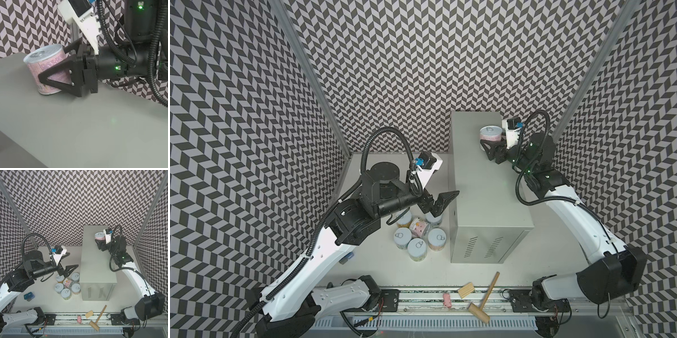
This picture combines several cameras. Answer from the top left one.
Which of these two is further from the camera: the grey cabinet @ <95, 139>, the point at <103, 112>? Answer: The point at <103, 112>.
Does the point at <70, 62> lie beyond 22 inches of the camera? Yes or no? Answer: No.
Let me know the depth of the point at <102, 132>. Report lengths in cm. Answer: About 24.6 centimeters.
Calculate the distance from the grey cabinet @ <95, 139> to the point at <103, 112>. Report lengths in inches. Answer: About 2.5 inches.
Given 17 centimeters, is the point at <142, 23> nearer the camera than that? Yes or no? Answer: No.
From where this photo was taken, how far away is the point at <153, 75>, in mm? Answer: About 261 millimeters.
